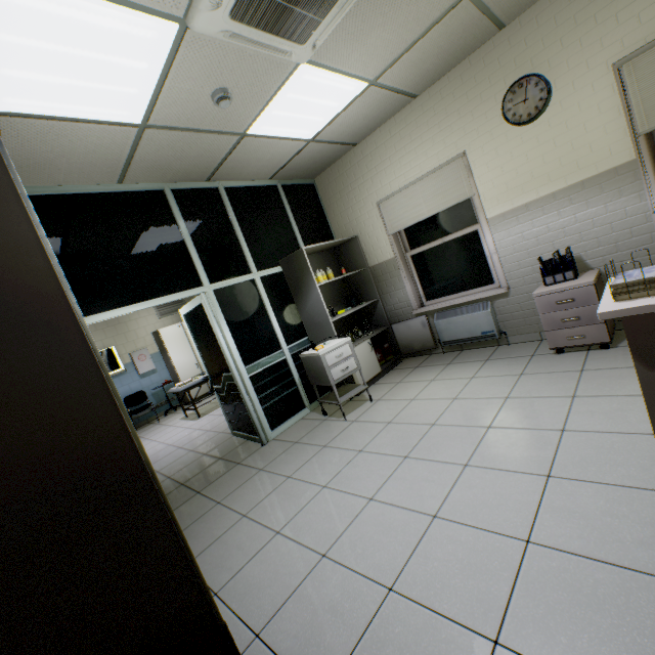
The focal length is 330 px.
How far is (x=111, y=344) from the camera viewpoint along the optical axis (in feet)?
26.5

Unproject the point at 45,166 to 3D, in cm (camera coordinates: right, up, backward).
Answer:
(-236, 135, -274)

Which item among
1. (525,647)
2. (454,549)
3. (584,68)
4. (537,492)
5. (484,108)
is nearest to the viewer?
(525,647)

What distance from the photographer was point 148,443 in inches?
245

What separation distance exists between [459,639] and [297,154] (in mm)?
4725

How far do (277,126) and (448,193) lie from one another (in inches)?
86.1

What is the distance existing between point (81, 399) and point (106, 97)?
245 cm

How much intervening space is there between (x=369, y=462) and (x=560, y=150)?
3587mm

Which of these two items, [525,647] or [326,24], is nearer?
[525,647]

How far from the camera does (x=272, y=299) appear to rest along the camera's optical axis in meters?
4.52

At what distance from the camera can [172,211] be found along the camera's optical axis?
3801 millimetres

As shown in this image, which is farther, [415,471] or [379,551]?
[415,471]

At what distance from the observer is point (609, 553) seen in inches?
55.3

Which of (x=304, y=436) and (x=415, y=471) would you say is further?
(x=304, y=436)

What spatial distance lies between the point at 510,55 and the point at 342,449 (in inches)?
170

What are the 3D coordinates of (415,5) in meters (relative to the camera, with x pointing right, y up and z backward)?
(0.68, 2.49, -2.54)

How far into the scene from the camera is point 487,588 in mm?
1447

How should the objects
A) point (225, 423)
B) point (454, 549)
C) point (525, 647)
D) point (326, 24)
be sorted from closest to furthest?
point (525, 647), point (454, 549), point (326, 24), point (225, 423)

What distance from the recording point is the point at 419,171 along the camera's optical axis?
4.30m

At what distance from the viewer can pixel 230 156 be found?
3709 millimetres

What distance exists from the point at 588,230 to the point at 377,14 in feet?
9.30

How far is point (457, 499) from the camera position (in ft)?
6.60

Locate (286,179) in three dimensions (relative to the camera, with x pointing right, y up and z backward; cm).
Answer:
(-63, 226, -500)
